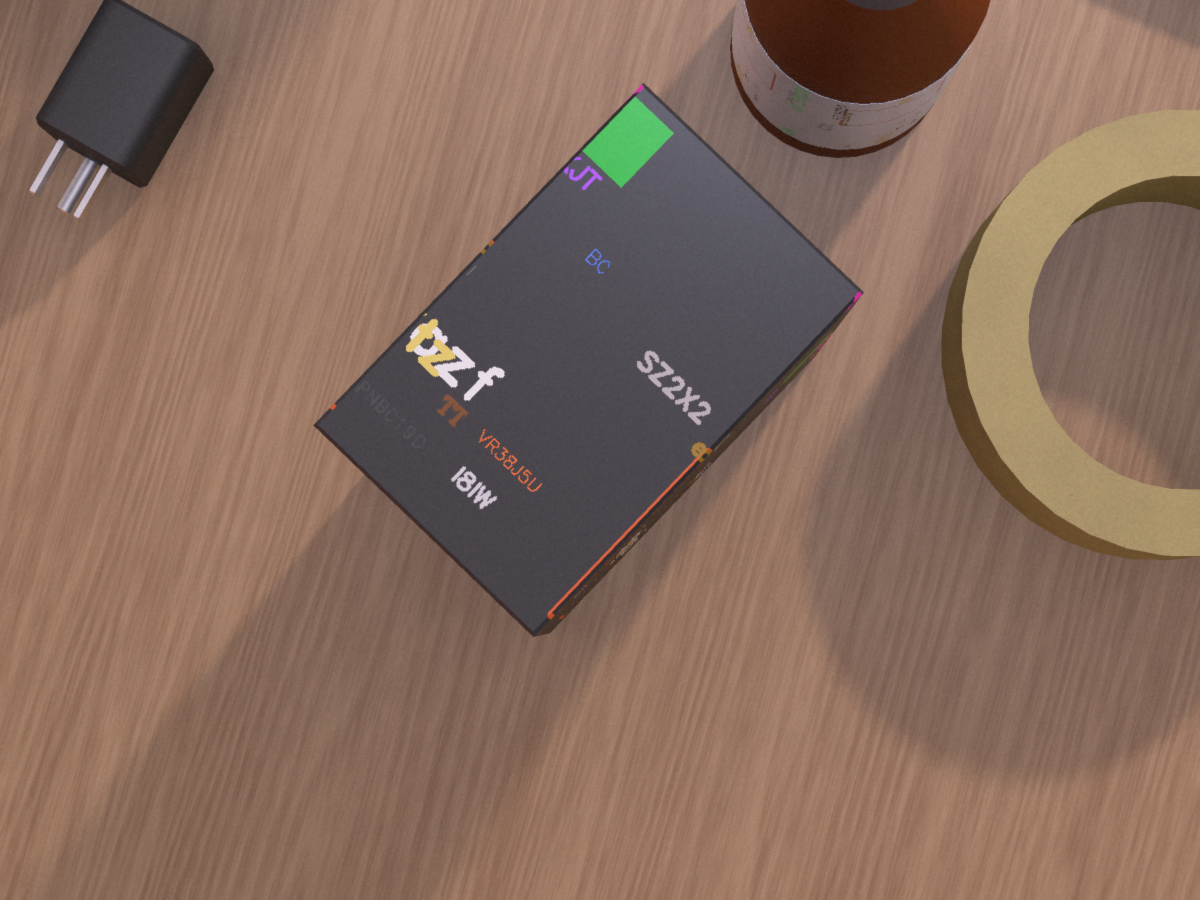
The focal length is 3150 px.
- Could you check if the box at <591, 362> is closer to the camera than 1100 mm? Return a boolean.
- true
- Could you check if the charger at <120, 102> is closer to the camera than 600 mm? Return a boolean.
- false
- Could you check if the spot at pixel <561, 379> is closer to the camera than 400 mm? Return a boolean.
- false
- Could you check if the spot at pixel <51, 840> is closer to the camera than 1100 mm? Return a boolean.
- true
